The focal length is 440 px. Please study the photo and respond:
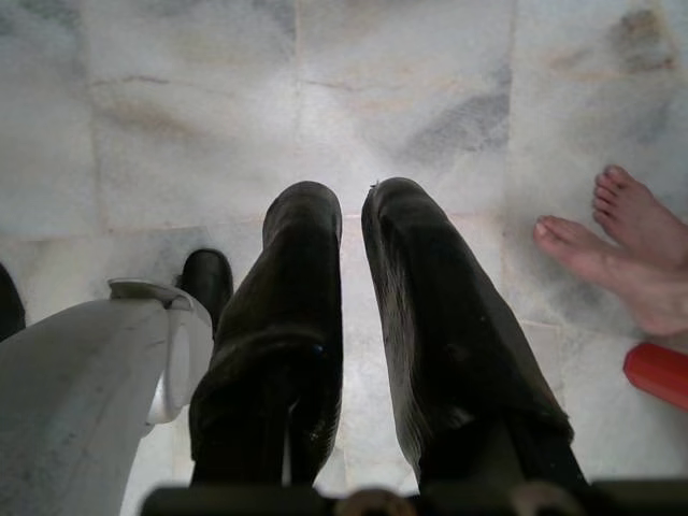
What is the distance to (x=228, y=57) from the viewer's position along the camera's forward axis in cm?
60.1

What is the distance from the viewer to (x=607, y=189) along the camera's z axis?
689mm

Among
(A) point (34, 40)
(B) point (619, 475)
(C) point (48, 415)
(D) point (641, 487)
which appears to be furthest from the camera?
(B) point (619, 475)

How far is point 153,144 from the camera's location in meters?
0.60

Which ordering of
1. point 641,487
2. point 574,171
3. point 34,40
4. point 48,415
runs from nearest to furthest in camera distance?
1. point 641,487
2. point 48,415
3. point 34,40
4. point 574,171

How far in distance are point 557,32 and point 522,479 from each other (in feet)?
2.49

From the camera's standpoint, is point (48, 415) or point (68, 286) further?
point (68, 286)

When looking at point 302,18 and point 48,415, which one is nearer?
point 48,415

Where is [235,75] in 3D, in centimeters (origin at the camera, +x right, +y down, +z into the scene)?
(-15.3, -24.8, 60.5)

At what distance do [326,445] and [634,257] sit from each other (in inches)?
23.34

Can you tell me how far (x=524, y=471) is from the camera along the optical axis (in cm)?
7.4

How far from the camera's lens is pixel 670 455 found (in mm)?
770

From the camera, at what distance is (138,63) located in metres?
0.59

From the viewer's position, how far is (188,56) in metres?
0.59

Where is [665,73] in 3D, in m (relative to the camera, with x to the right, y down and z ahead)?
(0.519, -0.285, 0.687)

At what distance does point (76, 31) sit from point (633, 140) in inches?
33.31

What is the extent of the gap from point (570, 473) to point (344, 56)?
63.5cm

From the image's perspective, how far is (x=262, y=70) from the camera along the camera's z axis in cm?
60.9

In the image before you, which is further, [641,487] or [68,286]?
[68,286]

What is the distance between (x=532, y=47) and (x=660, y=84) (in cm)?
22.6

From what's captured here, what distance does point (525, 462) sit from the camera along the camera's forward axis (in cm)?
7.5

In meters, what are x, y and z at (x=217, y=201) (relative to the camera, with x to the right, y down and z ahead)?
(-0.184, -0.072, 0.625)

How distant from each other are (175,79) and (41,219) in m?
0.27
